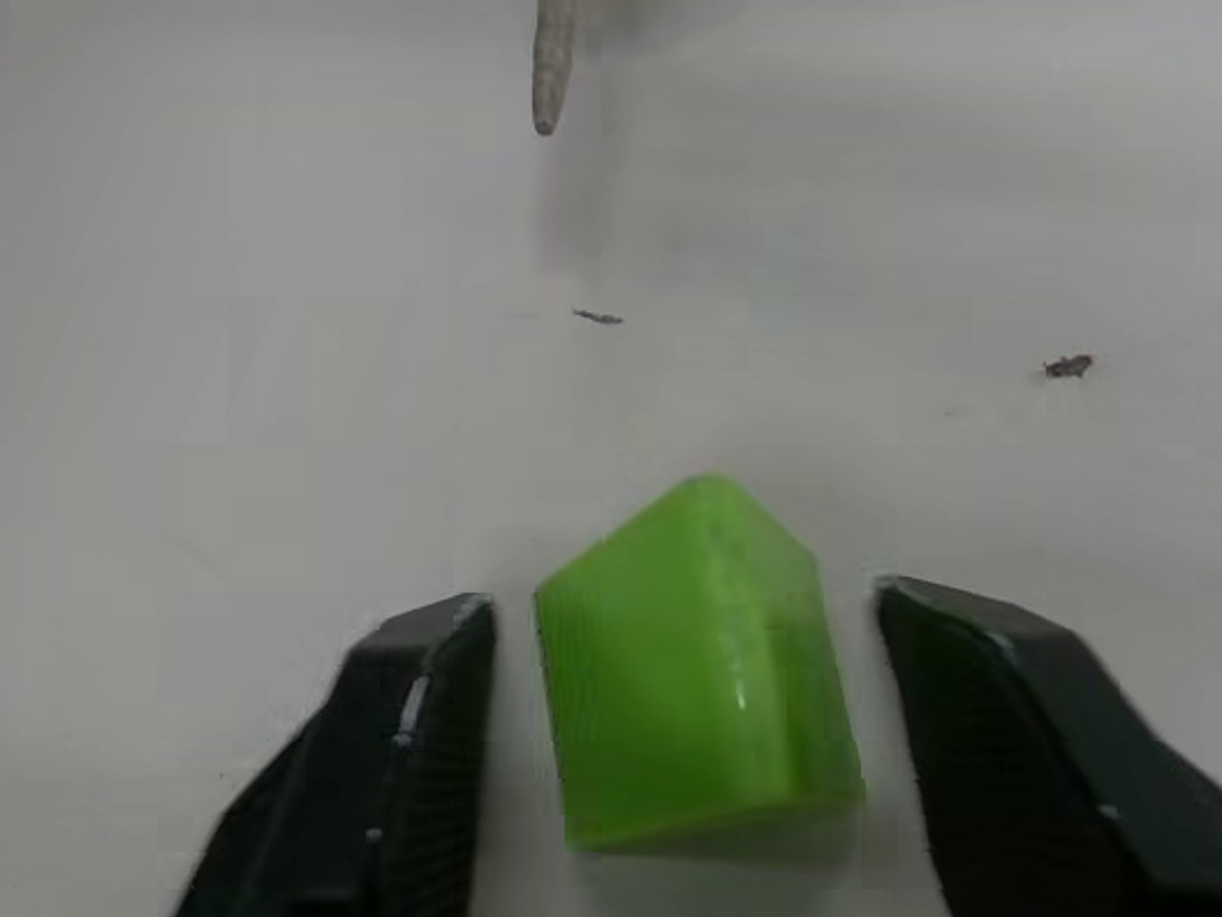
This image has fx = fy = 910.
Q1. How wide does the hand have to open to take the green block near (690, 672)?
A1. About 2.8 cm.

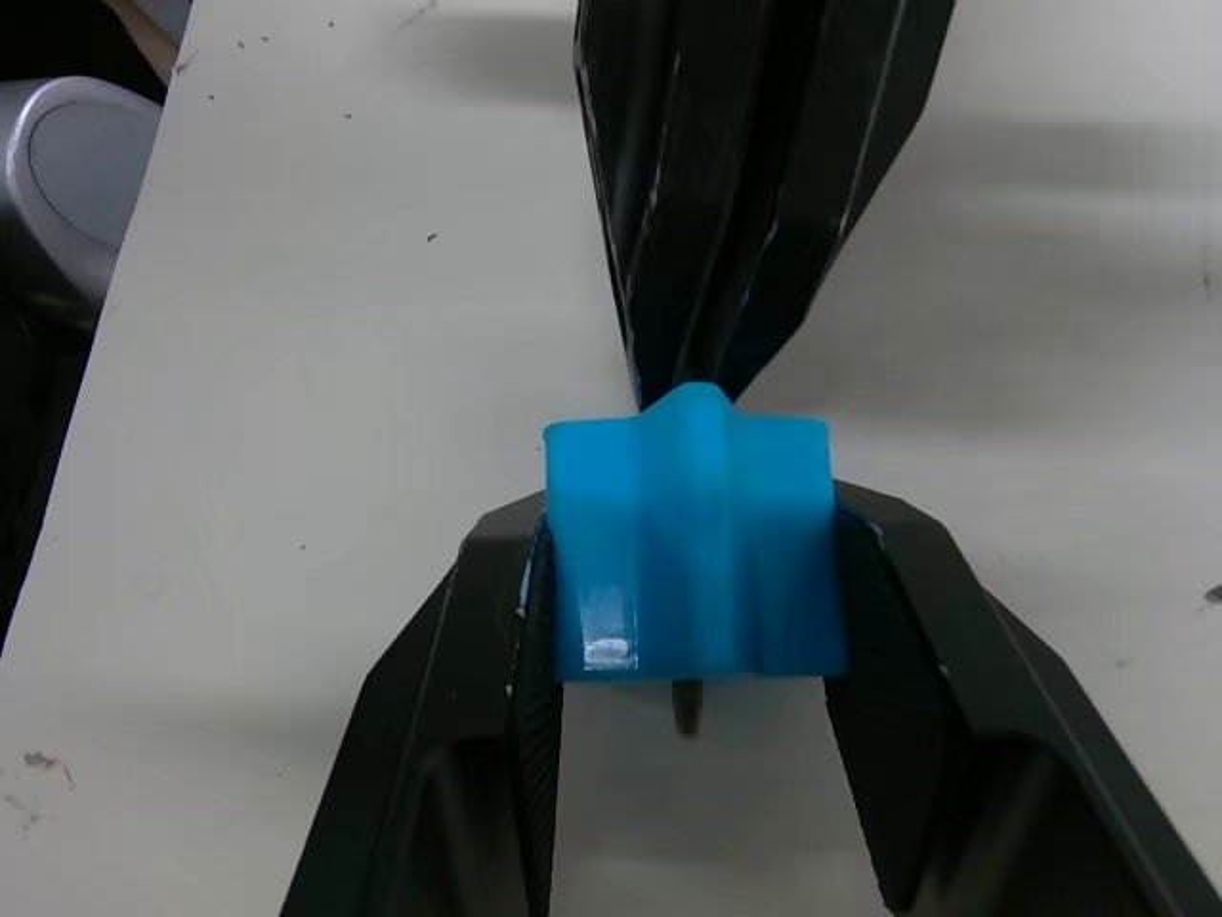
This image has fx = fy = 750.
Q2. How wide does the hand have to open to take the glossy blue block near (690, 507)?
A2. About 3.0 cm.

